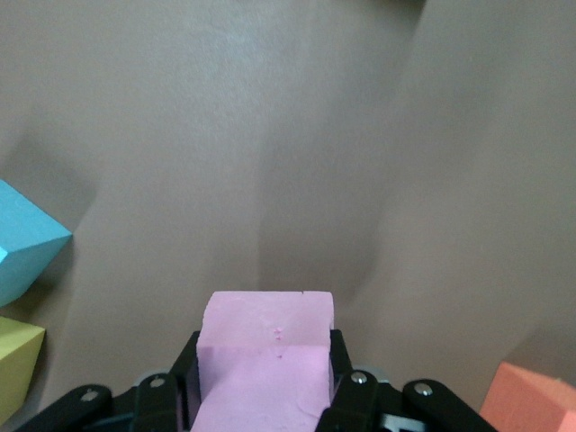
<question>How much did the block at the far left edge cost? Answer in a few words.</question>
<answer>Can't tell from the photo.</answer>
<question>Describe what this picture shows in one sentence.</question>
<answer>A black gripper holds a pink block above a plain grey surface, with blue and yellow blocks on the left and an orange one on the right.</answer>
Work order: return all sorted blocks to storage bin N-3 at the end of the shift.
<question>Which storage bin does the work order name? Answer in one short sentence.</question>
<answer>The work order names bin N-3.</answer>
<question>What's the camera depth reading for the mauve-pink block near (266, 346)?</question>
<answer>~5.5 in</answer>
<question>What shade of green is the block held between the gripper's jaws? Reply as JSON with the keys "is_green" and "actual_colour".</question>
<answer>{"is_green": false, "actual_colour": "pink"}</answer>
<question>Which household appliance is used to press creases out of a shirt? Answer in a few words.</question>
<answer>A clothes iron.</answer>
